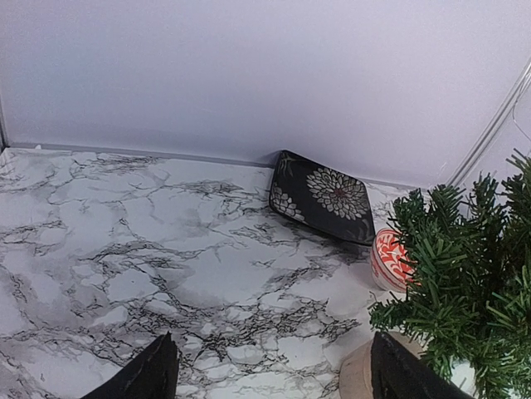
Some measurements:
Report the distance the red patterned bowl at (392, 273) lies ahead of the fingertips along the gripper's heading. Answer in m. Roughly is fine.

0.21 m

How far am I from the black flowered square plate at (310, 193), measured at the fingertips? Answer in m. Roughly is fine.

0.42 m

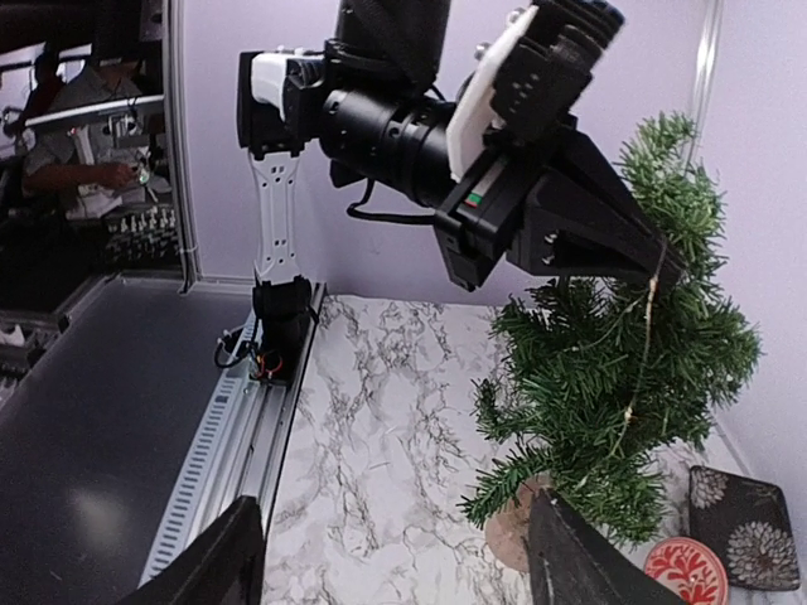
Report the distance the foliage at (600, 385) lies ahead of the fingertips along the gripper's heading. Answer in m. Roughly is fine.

0.15 m

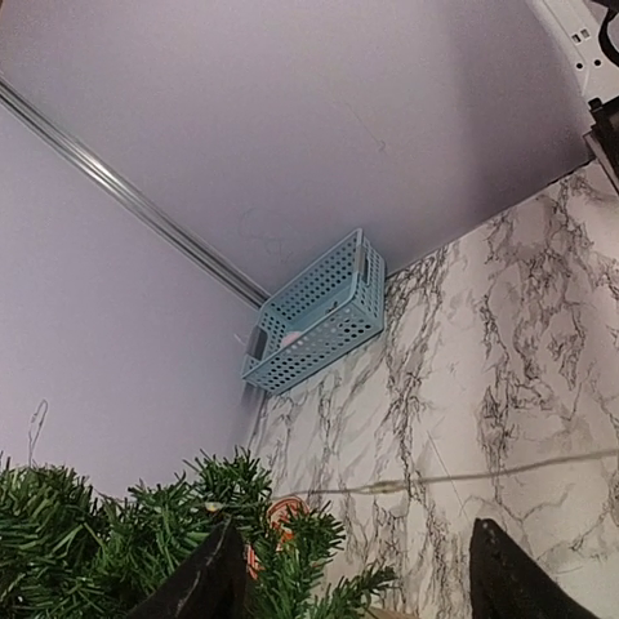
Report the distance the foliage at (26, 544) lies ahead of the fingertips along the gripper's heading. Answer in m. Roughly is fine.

0.03 m

